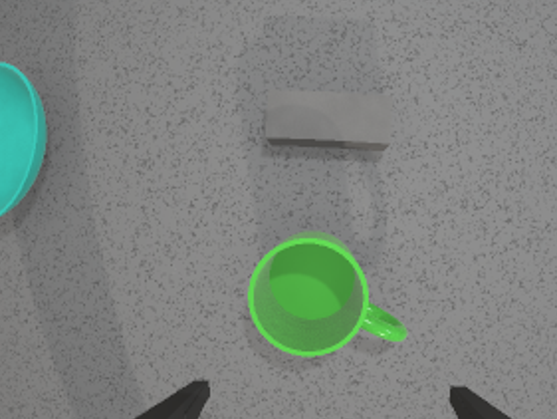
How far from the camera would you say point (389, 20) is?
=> 312 millimeters
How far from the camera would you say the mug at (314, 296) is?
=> 314 millimeters
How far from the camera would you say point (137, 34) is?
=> 333 millimeters
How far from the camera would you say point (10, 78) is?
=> 317 millimeters
